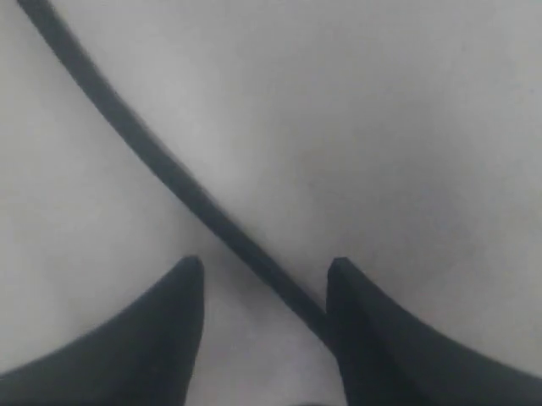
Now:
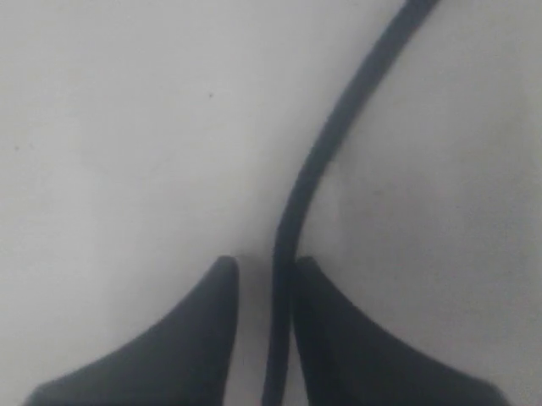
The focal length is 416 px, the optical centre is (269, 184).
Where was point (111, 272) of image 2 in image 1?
out of view
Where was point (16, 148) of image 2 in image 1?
out of view
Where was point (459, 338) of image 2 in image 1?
out of view
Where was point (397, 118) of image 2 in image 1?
out of view
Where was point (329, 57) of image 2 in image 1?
out of view
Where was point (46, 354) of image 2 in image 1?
out of view
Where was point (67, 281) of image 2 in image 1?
out of view
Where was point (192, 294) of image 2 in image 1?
on the gripper
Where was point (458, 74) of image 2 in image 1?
out of view
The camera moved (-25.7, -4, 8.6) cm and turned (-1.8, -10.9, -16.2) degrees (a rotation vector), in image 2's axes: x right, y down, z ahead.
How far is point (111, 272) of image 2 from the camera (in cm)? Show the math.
In image 1: out of view, so can't triangulate
Estimated depth: about 13.9 cm
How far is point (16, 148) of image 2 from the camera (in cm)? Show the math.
In image 1: out of view, so can't triangulate
Estimated depth: about 14.6 cm
